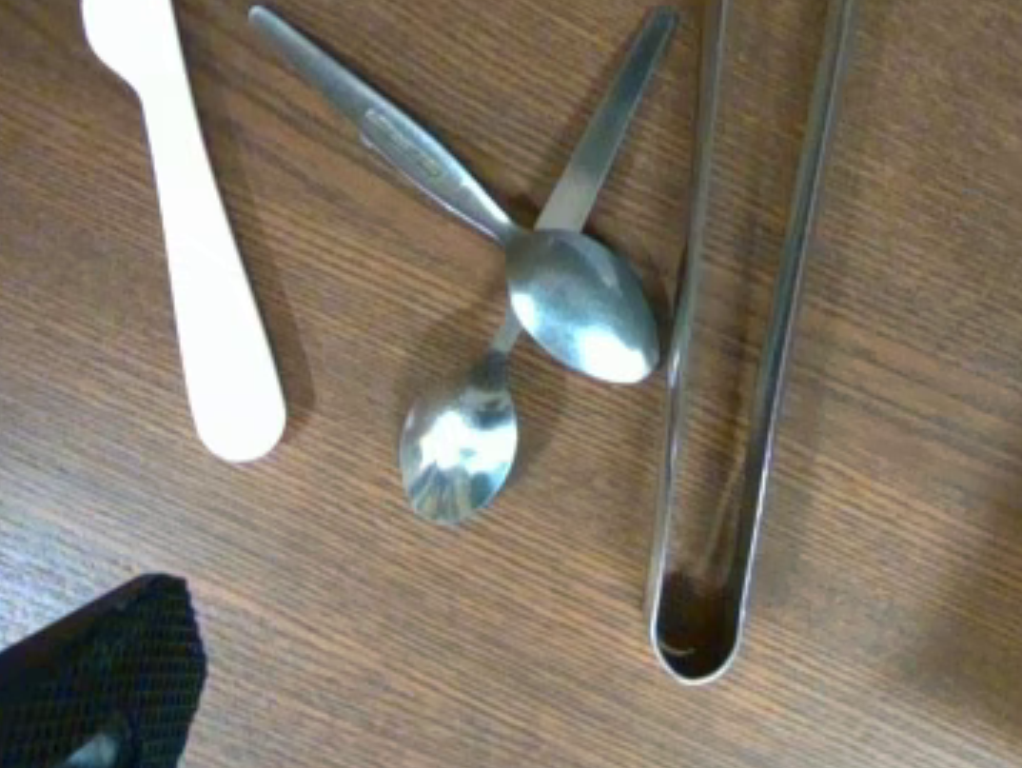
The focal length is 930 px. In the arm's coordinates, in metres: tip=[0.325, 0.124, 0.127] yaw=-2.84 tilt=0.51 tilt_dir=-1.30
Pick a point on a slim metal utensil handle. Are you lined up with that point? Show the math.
Slim metal utensil handle: pixel (703, 658)
Spot straight below the gripper: (631, 459)
Gap right in the picture ≈ 0.018 m
Gap up in the picture ≈ -0.049 m
Picture right, in the arm's axes = (cos(yaw), sin(yaw)) = (cos(-2.84), sin(-2.84)) = (-0.955, -0.297)
Picture up, in the arm's axes = (-sin(yaw), cos(yaw)) = (0.297, -0.955)
Move = gap right × picture right + gap up × picture up = 0.018 × (-0.955, -0.297) + (-0.049) × (0.297, -0.955) = (-0.032, 0.041) m
Target = tip + move = (0.325, 0.124) + (-0.032, 0.041) = (0.293, 0.165) m
Distance to move = √((-0.032)² + 0.041²) = 0.052 m
Lined up (within 0.02 m)? 0.052 ≥ 0.02, so no
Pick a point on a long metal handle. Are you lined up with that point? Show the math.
Long metal handle: pixel (392, 132)
Spot straight below the gripper: (631, 459)
Gap right in the picture ≈ -0.060 m
Gap up in the picture ≈ 0.081 m
Picture right, in the arm's axes = (cos(yaw), sin(yaw)) = (cos(-2.84), sin(-2.84)) = (-0.955, -0.297)
Picture up, in the arm's axes = (-sin(yaw), cos(yaw)) = (0.297, -0.955)
Move = gap right × picture right + gap up × picture up = -0.060 × (-0.955, -0.297) + 0.081 × (0.297, -0.955) = (0.081, -0.060) m
Target = tip + move = (0.325, 0.124) + (0.081, -0.060) = (0.406, 0.064) m
Distance to move = √(0.081² + (-0.060)²) = 0.101 m
Lined up (within 0.02 m)? 0.101 ≥ 0.02, so no
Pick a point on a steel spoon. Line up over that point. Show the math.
Steel spoon: pixel (575, 289)
Spot straight below the gripper: (631, 459)
Gap right in the picture ≈ -0.014 m
Gap up in the picture ≈ 0.042 m
Picture right, in the arm's axes = (cos(yaw), sin(yaw)) = (cos(-2.84), sin(-2.84)) = (-0.955, -0.297)
Picture up, in the arm's axes = (-sin(yaw), cos(yaw)) = (0.297, -0.955)
Move = gap right × picture right + gap up × picture up = -0.014 × (-0.955, -0.297) + 0.042 × (0.297, -0.955) = (0.026, -0.036) m
Target = tip + move = (0.325, 0.124) + (0.026, -0.036) = (0.351, 0.088) m
Distance to move = √(0.026² + (-0.036)²) = 0.044 m
Lined up before moving (within 0.02 m)? 0.044 ≥ 0.02, so no
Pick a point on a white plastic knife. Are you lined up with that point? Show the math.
White plastic knife: pixel (132, 32)
Spot straight below the gripper: (631, 459)
Gap right in the picture ≈ -0.123 m
Gap up in the picture ≈ 0.105 m
Picture right, in the arm's axes = (cos(yaw), sin(yaw)) = (cos(-2.84), sin(-2.84)) = (-0.955, -0.297)
Picture up, in the arm's axes = (-sin(yaw), cos(yaw)) = (0.297, -0.955)
Move = gap right × picture right + gap up × picture up = -0.123 × (-0.955, -0.297) + 0.105 × (0.297, -0.955) = (0.149, -0.064) m
Target = tip + move = (0.325, 0.124) + (0.149, -0.064) = (0.474, 0.060) m
Distance to move = √(0.149² + (-0.064)²) = 0.162 m
Lined up (within 0.02 m)? 0.162 ≥ 0.02, so no
